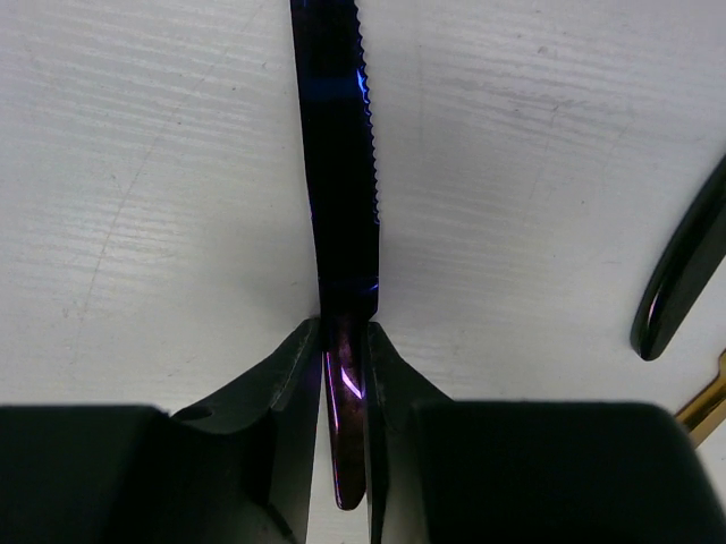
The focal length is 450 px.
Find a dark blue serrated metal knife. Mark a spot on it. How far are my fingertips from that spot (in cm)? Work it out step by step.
Where the fingertips would meet: at (342, 329), depth ≈ 14.9 cm
Dark blue serrated metal knife: at (340, 169), depth ≈ 11.9 cm
Ahead = object depth - fingertip depth = 11.9 - 14.9 = -3.0 cm
Right of the fingertips ≈ 0.1 cm
Down from the fingertips ≈ -4.7 cm
Total distance = sqrt(ahead^2 + right^2 + down^2) = sqrt((-3.0)^2 + 0.1^2 + (-4.7)^2) = 5.6 cm
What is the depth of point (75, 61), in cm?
10.4
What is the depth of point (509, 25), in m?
0.107
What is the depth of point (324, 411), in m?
0.164
